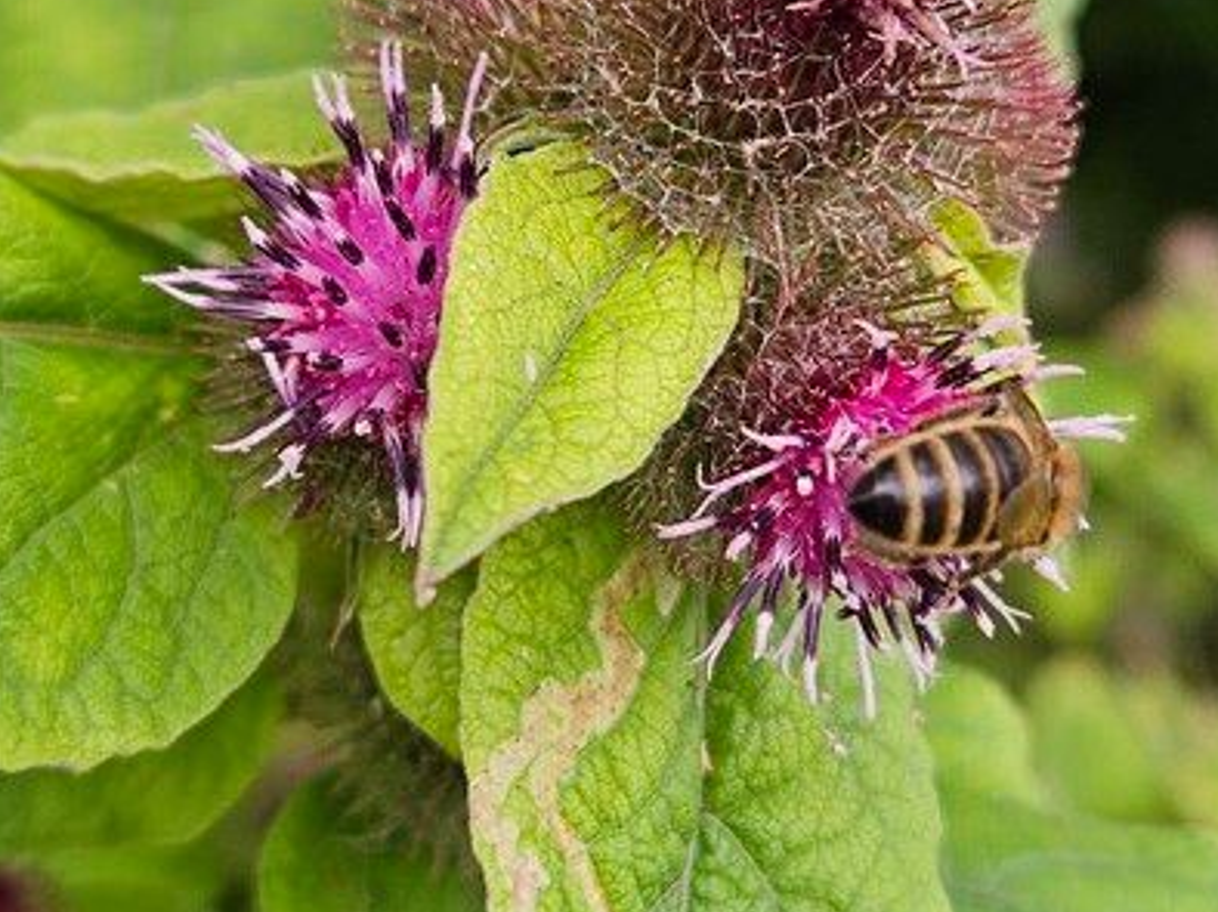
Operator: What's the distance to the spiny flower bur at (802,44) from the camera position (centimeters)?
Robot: I'd estimate 15.6 centimeters.
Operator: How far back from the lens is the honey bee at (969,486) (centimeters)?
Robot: Estimated at 15.2 centimeters.
